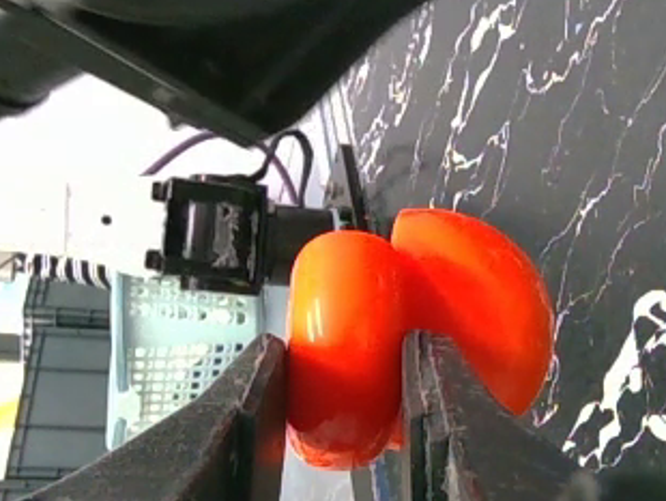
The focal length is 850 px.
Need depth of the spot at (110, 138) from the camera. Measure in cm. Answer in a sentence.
The depth is 90.1 cm.
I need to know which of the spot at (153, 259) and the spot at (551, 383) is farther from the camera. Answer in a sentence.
The spot at (153, 259) sits farther back.
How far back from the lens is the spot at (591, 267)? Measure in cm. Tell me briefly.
Estimated at 30.1 cm.
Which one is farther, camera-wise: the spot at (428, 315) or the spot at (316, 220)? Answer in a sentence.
The spot at (316, 220) is more distant.
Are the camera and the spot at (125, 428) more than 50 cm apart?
yep
